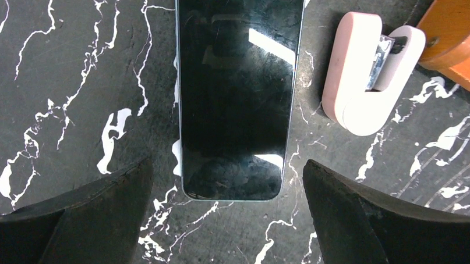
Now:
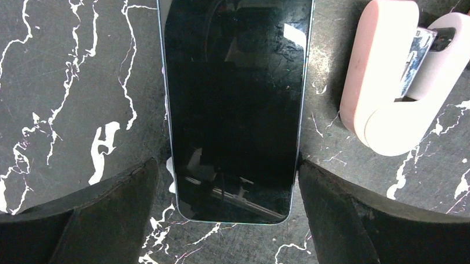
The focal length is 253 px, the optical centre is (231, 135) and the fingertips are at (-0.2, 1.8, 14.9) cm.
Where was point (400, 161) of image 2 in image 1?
[369, 144]
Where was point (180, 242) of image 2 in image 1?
[180, 222]
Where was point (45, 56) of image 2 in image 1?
[65, 47]
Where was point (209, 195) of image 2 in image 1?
[211, 175]
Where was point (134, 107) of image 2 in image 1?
[146, 95]
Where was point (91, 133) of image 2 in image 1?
[103, 119]
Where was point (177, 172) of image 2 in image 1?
[183, 155]
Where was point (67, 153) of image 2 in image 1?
[78, 138]
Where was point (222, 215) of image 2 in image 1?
[222, 194]
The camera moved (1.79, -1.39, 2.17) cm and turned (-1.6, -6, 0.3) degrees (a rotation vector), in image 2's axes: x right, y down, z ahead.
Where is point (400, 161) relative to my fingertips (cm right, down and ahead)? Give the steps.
Same point in image 1: (369, 144)
Lens distortion: small
With the camera's turn undone = (369, 144) rotated by (1.6, 6, -0.3) degrees = (406, 136)
Shift in y = 136 - 161 = -25 px
Pixels from centre = 136 - 135 = 1 px
Depth = (focal length * move down - pixels from centre * move ahead) / shift = (253 * (-1.39) - 1 * 2.17) / (-25) = (-351.67 - 2.17) / (-25) = -353.84 / (-25) = 14.2 cm
Right of the camera = (x - centre x) * depth / focal length = (400 - 231) * 14.2 / 253 = 9.5 cm
Down from the camera = (y - centre y) * depth / focal length = (161 - 135) * 14.2 / 253 = 1.5 cm
From the fingertips = (right, down, depth) - fingertips = (9.5, 1.5, 14.2) - (-0.2, 1.8, 14.9) = (9.7, -0.3, -0.7) cm
Would the fingertips close on that exact spot? no
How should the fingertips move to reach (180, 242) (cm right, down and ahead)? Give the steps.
Same point in image 1: (180, 222)
Lens distortion: small
With the camera's turn undone = (180, 222) rotated by (1.6, 6, -0.3) degrees = (208, 213)
Shift in y = 213 - 242 = -29 px
Pixels from centre = 213 - 135 = 78 px
Depth = (focal length * move down - pixels from centre * move ahead) / shift = (253 * (-1.39) - 78 * 2.17) / (-29) = (-351.67 - 169.26) / (-29) = -520.93 / (-29) = 18.0 cm
Right of the camera = (x - centre x) * depth / focal length = (180 - 231) * 18.0 / 253 = -3.6 cm
Down from the camera = (y - centre y) * depth / focal length = (242 - 135) * 18.0 / 253 = 7.6 cm
From the fingertips = (right, down, depth) - fingertips = (-3.6, 7.6, 18.0) - (-0.2, 1.8, 14.9) = (-3.4, 5.8, 3.1) cm
Would the fingertips close on that exact spot? no
